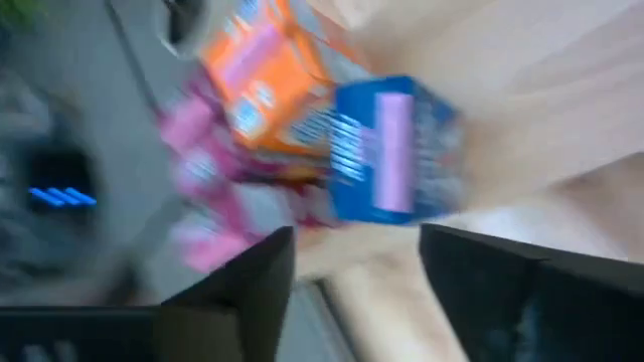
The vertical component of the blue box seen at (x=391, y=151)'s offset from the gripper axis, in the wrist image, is 1.4 cm up.
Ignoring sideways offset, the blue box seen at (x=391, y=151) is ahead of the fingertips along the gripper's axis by 6.6 cm.
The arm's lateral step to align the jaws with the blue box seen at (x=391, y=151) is 2.4 cm to the right.
